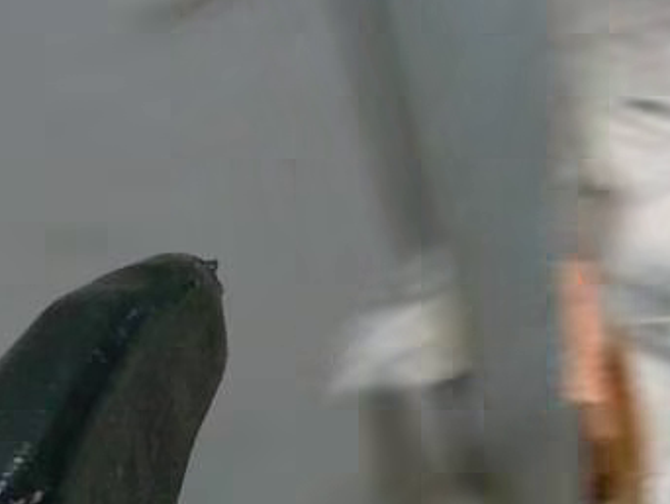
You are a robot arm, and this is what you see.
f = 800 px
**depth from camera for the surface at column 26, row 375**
0.072 metres.

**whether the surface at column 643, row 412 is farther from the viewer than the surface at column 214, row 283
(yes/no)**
Yes.

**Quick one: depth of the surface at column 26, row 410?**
0.068 metres.

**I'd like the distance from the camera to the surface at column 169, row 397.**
0.085 metres.

